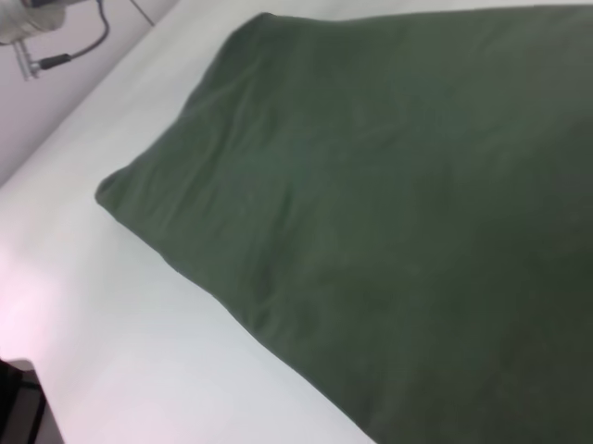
1. Estimate the distance between the camera and the shirt located at <399, 204>.
About 10.6 inches from the camera.
2. Is the spot at <102, 310> at a shallower depth than the spot at <221, 390>? Reply YES or NO.
NO
3. If I'm looking through this camera, how far away is the spot at <451, 173>?
I'd say 10.3 inches.
4. is the spot at <90, 203> closer than 10 inches to the camera
Reply YES or NO.
NO
5. Order the spot at <481, 332> and the spot at <523, 161> by distance to the camera: which is closest?
The spot at <481, 332>, it seems.
6. Tell me how far into the scene the spot at <497, 233> sits, measured from the camera.
Roughly 8.9 inches.
7. Can you estimate how far the spot at <497, 233> is from the shirt located at <399, 204>?
Approximately 2.1 inches.
